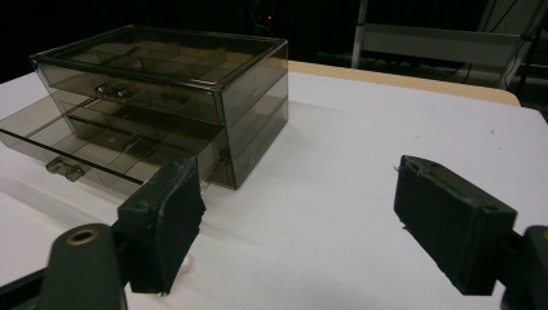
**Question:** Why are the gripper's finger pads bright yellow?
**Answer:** The finger pads are not bright yellow; they are dark, nearly black.

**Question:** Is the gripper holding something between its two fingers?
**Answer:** No, nothing is held

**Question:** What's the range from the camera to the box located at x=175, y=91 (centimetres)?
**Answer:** 22.3

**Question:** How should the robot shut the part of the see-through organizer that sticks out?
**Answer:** Push its front gently inward

